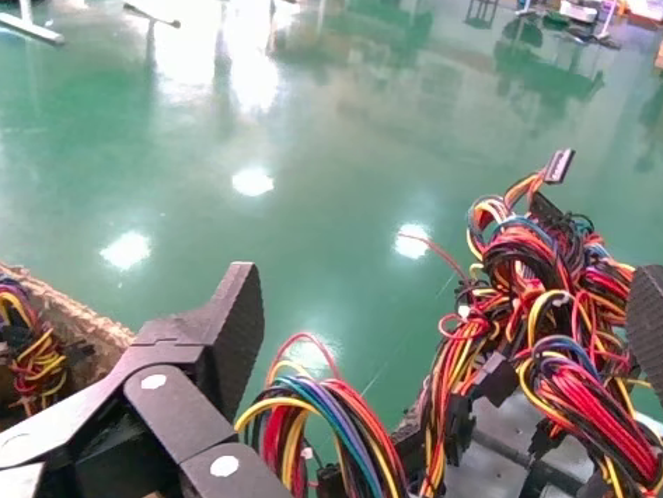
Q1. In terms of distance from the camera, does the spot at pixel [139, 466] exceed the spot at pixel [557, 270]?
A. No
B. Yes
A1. A

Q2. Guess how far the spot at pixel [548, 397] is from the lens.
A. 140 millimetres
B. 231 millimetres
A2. B

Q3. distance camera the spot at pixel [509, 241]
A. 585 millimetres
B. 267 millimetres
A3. B

